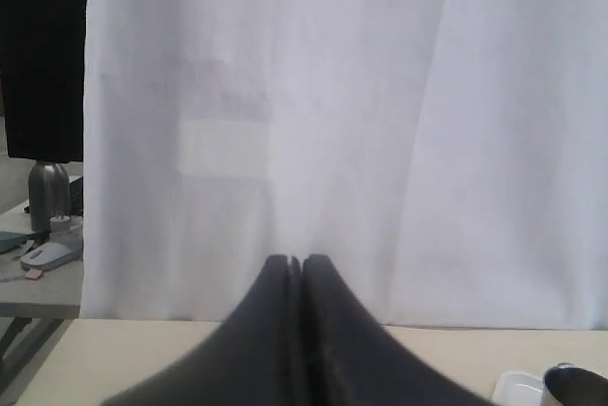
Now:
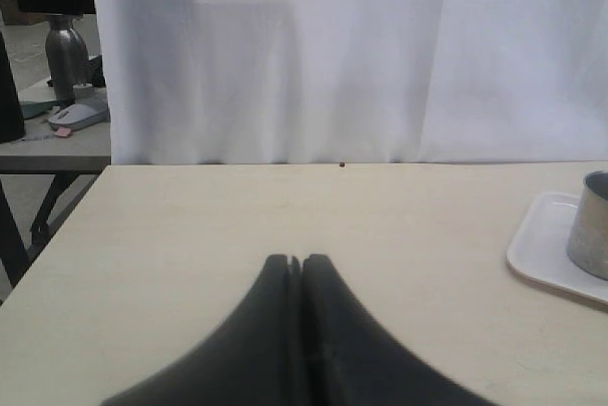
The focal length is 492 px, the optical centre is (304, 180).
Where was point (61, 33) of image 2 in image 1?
[46, 168]
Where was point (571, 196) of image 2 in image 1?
[535, 378]
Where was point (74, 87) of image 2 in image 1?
[51, 220]
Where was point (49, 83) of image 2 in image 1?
[26, 210]
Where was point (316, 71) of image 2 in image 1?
[290, 237]
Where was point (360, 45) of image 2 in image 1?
[332, 216]
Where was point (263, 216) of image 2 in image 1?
hidden
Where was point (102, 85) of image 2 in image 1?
[80, 214]
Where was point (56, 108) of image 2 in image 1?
[30, 243]
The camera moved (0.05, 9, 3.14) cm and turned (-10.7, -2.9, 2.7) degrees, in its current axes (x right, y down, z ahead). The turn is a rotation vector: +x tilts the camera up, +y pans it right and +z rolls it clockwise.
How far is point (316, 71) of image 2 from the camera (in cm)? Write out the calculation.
Same point in image 1: (290, 237)
Lens distortion: small
Without the rotation = (290, 237) rotated by (10.7, 2.9, -2.7) degrees = (316, 145)
Parallax in y = 145 - 71 = 74 px
Pixels from centre = 145 - 180 = -35 px
Depth = (focal length * move down - pixels from centre * move ahead) / parallax = (492 * 9 - (-35) * 3.14) / 74 = (4428 - (-109.9)) / 74 = 4537.9 / 74 = 61.3 cm
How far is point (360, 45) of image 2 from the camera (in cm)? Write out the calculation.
Same point in image 1: (332, 216)
Lens distortion: small
Without the rotation = (332, 216) rotated by (10.7, 2.9, -2.7) degrees = (357, 122)
Parallax in y = 122 - 45 = 77 px
Pixels from centre = 122 - 180 = -58 px
Depth = (focal length * move down - pixels from centre * move ahead) / parallax = (492 * 9 - (-58) * 3.14) / 77 = (4428 - (-182.12)) / 77 = 4610.12 / 77 = 59.9 cm
